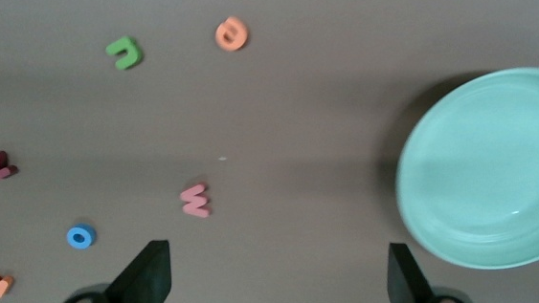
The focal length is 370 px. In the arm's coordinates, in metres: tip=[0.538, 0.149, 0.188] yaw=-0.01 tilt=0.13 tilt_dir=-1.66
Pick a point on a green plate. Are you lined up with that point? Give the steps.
Green plate: at (506, 167)
Where the gripper would land: (295, 130)
Offset right in the picture ≈ 0.203 m
Offset up in the picture ≈ -0.038 m
Picture right, in the arm's axes = (cos(yaw), sin(yaw)) = (cos(-0.01), sin(-0.01)) = (1.000, -0.010)
Picture up, in the arm's axes = (-sin(yaw), cos(yaw)) = (0.010, 1.000)
Move = offset right × picture right + offset up × picture up = 0.203 × (1.000, -0.010) + (-0.038) × (0.010, 1.000) = (0.203, -0.040) m
New position = tip + move = (0.538, 0.149) + (0.203, -0.040) = (0.741, 0.109) m
Length of the move = √(0.203² + (-0.040)²) = 0.207 m
Lined up (within 0.02 m)? 0.207 ≥ 0.02, so no
